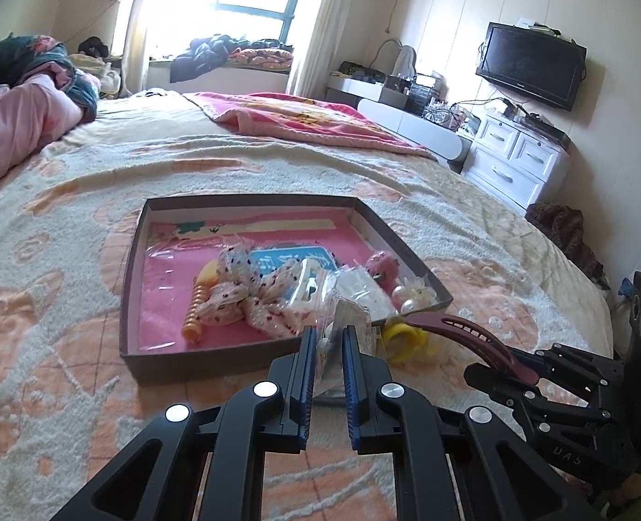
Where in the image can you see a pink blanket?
[300, 121]

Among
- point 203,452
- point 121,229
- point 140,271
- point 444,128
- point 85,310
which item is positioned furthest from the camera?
point 444,128

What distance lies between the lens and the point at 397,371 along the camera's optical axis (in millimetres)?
231

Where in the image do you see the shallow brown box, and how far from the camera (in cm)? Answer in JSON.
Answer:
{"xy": [129, 297], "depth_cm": 19.6}

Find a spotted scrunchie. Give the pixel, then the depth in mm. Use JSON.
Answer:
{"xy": [245, 297], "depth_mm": 231}

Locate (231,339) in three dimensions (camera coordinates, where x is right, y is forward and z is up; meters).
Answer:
(-0.073, 0.220, -0.064)

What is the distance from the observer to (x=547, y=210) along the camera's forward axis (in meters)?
1.06

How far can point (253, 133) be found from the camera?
681mm

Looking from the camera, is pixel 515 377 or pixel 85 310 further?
pixel 85 310

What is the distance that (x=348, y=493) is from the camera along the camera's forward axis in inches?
5.26

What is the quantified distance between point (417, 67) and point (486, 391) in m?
2.80

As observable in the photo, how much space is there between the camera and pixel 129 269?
210mm

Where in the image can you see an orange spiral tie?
(192,315)

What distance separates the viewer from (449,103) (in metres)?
1.86

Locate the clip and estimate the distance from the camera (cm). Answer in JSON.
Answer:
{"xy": [462, 331], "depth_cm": 16.9}

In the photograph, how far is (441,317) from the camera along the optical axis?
0.612ft

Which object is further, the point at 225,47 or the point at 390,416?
the point at 225,47

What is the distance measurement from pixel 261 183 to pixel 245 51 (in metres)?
2.57

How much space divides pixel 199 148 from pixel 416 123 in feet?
5.64

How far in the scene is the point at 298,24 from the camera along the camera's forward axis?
2371 mm

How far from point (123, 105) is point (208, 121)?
687 mm

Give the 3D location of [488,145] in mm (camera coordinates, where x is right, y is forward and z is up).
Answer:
(991, 1386, 694)

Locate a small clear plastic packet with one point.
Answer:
[347,315]
